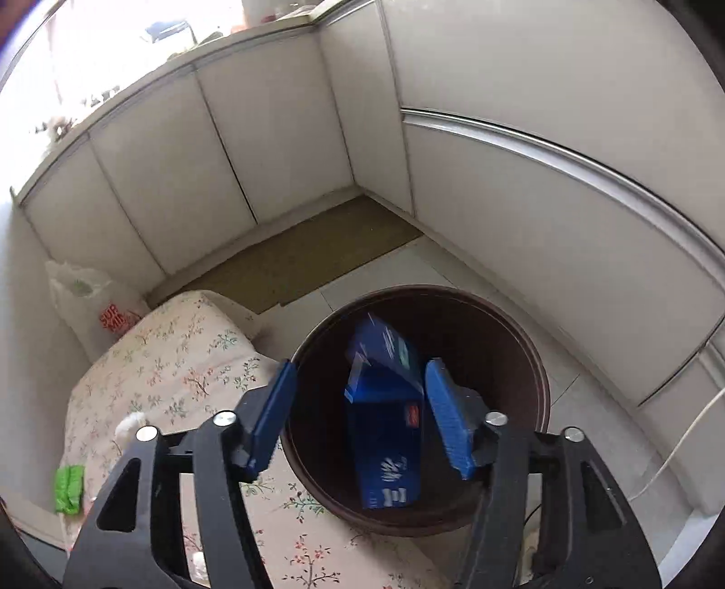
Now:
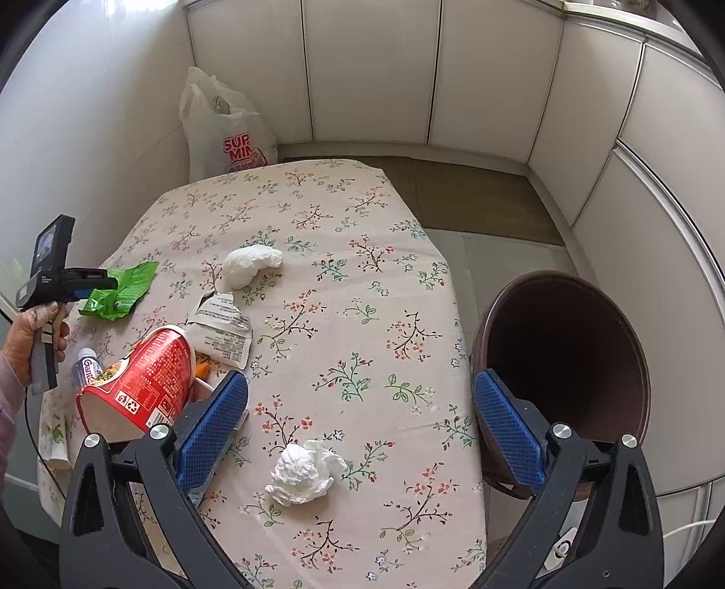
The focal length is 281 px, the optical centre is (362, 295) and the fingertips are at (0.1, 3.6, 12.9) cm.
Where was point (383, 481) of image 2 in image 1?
[271, 561]
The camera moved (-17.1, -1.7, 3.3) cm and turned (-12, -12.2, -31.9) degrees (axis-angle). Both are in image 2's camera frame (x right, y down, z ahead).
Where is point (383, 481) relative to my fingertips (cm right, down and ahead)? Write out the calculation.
Same point in image 1: (271, 561)
Lens distortion: too large to triangulate
Depth ≈ 19.4 cm
Right of the camera ≈ 1.7 cm
Down from the camera ≈ 15.3 cm
Offset = (right, down, depth) - fingertips = (1.7, 15.3, 19.4) - (0.1, 3.6, 12.9) = (1.6, 11.7, 6.5) cm
Between the fingers? no
